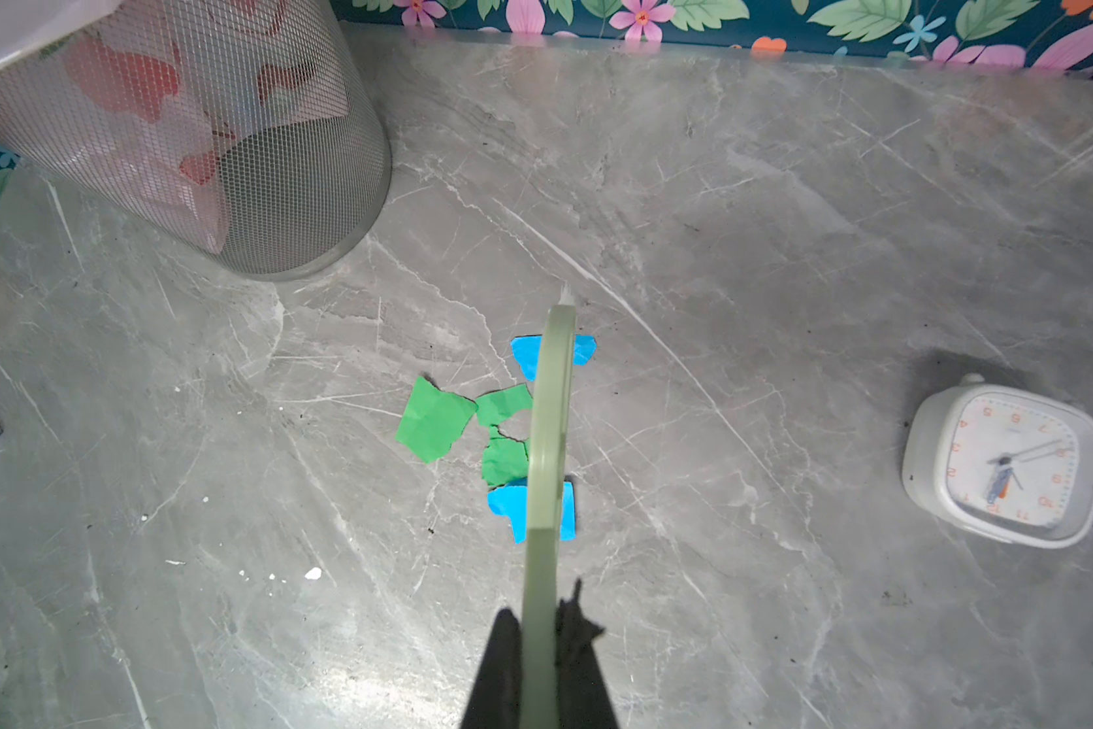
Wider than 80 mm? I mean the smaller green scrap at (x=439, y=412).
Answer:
No
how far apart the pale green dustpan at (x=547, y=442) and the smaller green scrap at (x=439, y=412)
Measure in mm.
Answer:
277
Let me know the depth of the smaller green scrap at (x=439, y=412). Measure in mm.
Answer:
375
